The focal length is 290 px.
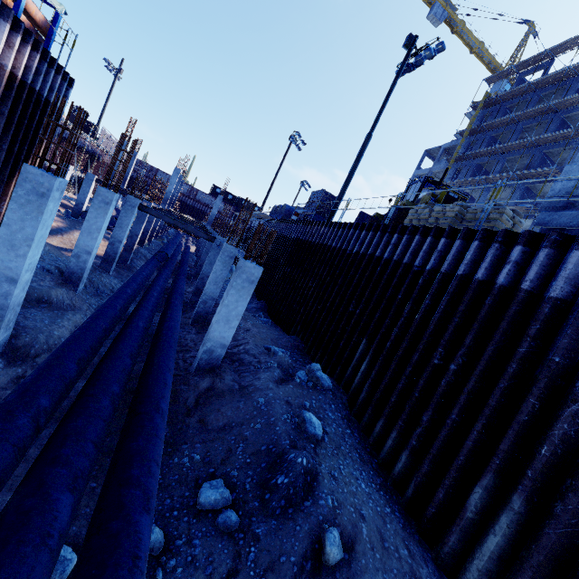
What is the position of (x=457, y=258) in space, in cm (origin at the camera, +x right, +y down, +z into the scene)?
(428, -80, 738)

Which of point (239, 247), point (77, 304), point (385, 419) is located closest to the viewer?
point (385, 419)

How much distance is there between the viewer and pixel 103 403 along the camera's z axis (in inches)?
185

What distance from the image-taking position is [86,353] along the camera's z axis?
5828 mm

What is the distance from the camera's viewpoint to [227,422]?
6.82 meters

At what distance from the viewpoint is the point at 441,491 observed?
221 inches

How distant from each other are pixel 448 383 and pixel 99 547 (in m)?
6.38

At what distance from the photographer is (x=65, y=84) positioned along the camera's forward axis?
10.5 m

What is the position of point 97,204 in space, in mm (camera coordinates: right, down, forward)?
(-7139, -3141, 10750)

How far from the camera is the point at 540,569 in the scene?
413 cm

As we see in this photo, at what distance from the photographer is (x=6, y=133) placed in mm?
8750

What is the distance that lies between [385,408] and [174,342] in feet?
19.4

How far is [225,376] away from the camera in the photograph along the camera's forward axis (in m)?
8.16

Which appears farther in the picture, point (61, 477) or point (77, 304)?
point (77, 304)

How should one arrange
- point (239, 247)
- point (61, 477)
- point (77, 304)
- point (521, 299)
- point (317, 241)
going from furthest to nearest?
point (239, 247)
point (317, 241)
point (77, 304)
point (521, 299)
point (61, 477)

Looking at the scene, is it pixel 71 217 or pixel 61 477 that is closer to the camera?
pixel 61 477

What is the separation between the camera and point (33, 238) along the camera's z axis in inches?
250

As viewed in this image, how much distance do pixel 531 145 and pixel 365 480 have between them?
4172 centimetres

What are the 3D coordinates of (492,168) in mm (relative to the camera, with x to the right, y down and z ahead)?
(25585, -15214, 36469)

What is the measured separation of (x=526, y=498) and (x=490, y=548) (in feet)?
3.40

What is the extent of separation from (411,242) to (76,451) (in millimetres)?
9255

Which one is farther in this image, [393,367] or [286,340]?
[286,340]

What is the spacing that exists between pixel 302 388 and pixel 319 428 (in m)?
1.55
